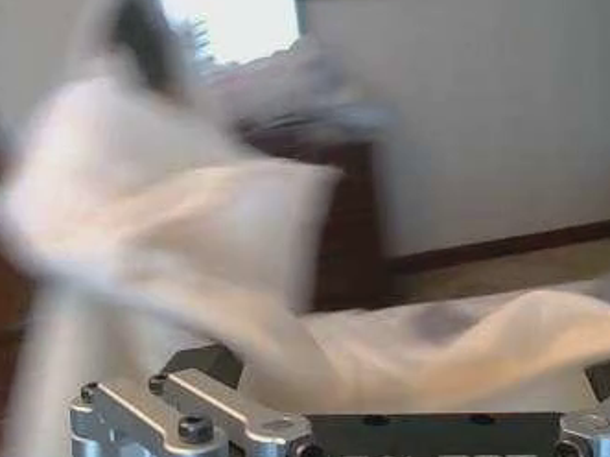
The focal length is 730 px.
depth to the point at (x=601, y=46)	11.1 feet
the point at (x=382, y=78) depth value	10.8 feet
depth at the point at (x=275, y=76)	9.6 feet
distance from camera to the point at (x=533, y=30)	10.9 feet
